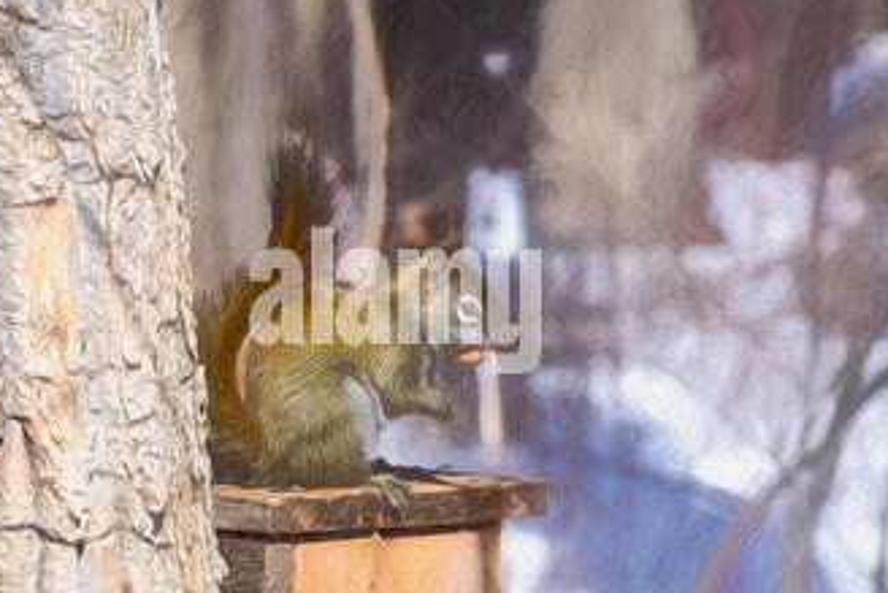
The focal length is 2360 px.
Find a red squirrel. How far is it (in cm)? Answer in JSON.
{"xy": [309, 377], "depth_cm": 124.6}
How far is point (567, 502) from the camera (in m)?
1.498
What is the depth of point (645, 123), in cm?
147.4
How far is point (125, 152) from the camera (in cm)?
104.2
